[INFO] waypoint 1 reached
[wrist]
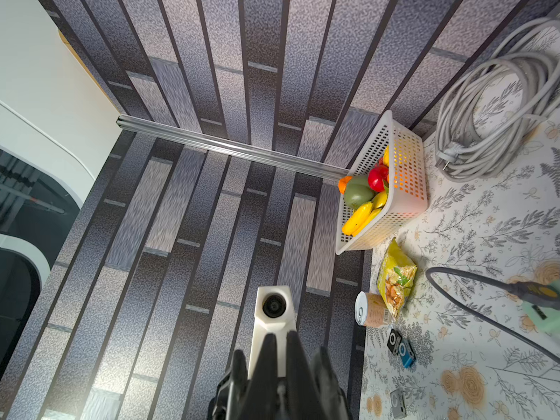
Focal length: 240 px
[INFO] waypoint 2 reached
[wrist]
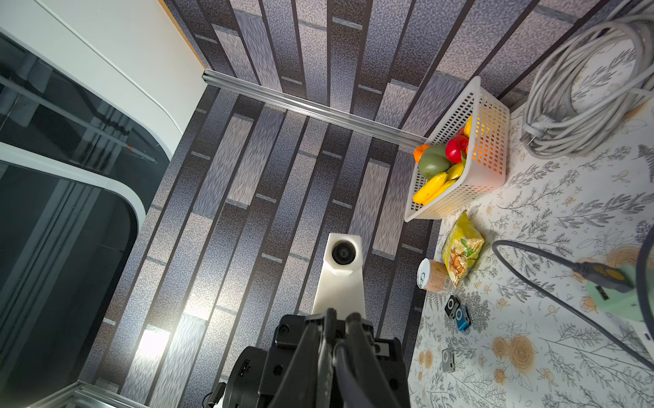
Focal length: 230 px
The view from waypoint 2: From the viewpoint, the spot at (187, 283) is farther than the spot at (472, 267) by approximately 234 mm.
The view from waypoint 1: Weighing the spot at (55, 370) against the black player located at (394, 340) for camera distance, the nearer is the black player located at (394, 340).
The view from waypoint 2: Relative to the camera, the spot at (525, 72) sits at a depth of 490 mm.
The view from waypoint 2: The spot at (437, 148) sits 653 mm from the camera.
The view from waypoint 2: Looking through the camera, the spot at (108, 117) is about 1881 mm away.
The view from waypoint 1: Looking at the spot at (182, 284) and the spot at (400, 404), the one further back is the spot at (182, 284).
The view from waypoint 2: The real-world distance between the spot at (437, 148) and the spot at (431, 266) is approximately 308 mm.
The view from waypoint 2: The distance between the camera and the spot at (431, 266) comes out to 578 mm.
